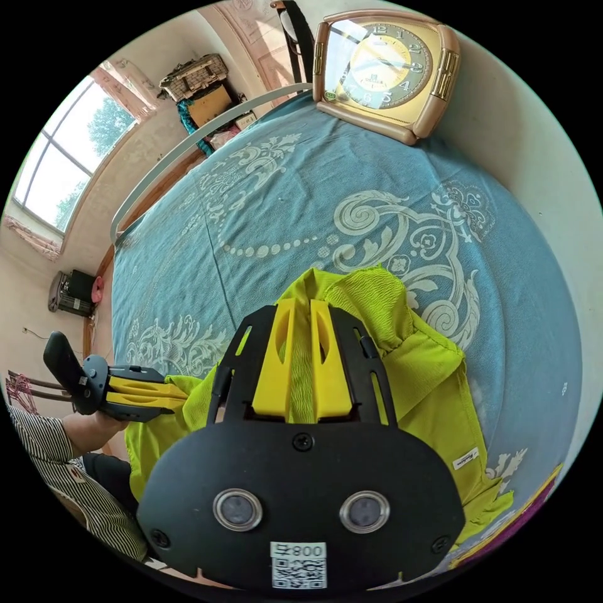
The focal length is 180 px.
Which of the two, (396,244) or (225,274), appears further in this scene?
(225,274)

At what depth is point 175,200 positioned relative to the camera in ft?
1.04

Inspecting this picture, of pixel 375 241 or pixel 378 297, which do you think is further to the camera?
pixel 375 241

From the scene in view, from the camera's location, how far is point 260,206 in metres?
0.23

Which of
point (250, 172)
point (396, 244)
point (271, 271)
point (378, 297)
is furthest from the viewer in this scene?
point (250, 172)

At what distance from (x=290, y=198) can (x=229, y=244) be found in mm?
105

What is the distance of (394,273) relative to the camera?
15.8 cm

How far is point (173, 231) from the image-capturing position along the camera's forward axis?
0.28 metres

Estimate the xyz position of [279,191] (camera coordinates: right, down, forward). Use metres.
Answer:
(-0.036, -0.169, 0.225)

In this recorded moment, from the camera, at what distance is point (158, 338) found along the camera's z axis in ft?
0.73

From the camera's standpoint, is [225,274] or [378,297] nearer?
[378,297]

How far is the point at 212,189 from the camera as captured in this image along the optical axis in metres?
0.28

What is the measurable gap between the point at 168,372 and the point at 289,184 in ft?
1.08

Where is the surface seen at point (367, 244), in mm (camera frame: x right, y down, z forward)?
(67, -66, 172)

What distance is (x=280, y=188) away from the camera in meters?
0.23

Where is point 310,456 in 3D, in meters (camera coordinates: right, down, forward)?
(0.002, 0.044, 0.041)

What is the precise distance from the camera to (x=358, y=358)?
0.255 ft

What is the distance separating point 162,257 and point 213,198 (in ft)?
0.49

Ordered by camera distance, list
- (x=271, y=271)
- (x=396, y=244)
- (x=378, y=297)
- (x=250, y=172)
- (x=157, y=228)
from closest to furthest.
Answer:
(x=378, y=297), (x=396, y=244), (x=271, y=271), (x=250, y=172), (x=157, y=228)

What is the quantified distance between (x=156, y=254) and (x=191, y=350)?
24.1 centimetres

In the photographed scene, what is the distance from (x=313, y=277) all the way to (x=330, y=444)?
13.7cm

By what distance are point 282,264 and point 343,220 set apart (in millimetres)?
88

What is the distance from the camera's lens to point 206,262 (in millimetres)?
227
